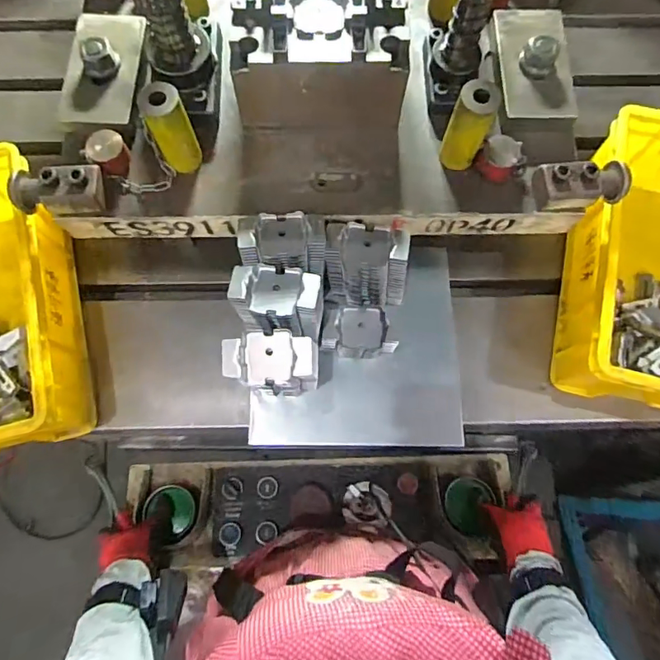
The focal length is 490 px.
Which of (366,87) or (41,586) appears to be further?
(41,586)

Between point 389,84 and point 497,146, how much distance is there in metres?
0.14

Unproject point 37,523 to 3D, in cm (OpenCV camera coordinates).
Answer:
(-93.5, 61.8, 157.6)

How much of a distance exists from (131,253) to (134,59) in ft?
0.75

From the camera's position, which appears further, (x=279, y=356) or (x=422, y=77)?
(x=422, y=77)

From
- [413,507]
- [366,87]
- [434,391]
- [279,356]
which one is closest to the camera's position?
[279,356]

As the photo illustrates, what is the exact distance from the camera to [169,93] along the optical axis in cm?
48.0

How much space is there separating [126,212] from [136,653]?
1.456 ft

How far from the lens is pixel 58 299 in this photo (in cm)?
61.3

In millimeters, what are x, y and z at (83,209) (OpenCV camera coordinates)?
(-268, -131, 536)

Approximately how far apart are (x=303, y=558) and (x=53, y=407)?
30.3 centimetres

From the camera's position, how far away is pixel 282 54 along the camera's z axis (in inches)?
18.99

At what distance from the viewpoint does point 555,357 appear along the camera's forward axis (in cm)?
63.2

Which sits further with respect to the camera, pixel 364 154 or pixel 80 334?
pixel 80 334

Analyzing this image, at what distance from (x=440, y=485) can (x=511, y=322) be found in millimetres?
251

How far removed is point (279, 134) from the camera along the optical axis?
567 millimetres

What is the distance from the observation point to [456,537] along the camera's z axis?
677mm

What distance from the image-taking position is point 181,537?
2.216 ft

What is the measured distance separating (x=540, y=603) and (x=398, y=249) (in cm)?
39.4

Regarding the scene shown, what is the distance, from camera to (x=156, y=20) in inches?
19.18

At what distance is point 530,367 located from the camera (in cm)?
64.3

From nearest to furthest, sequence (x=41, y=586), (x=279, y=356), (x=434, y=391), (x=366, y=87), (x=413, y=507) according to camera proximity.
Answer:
(x=279, y=356) → (x=366, y=87) → (x=434, y=391) → (x=413, y=507) → (x=41, y=586)

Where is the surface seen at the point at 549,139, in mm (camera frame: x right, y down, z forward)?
(249, -217, 561)
